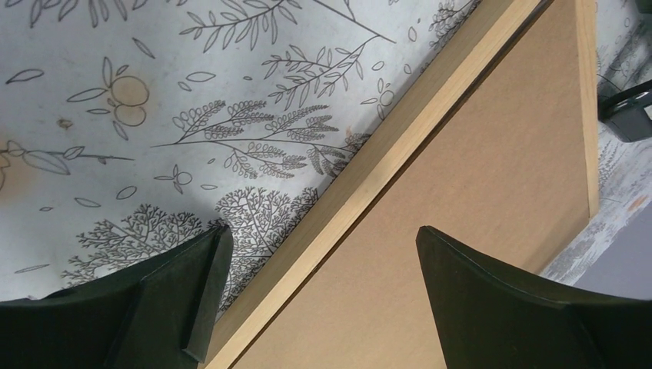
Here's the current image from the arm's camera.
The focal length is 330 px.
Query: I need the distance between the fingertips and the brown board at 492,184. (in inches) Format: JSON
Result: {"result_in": 6}
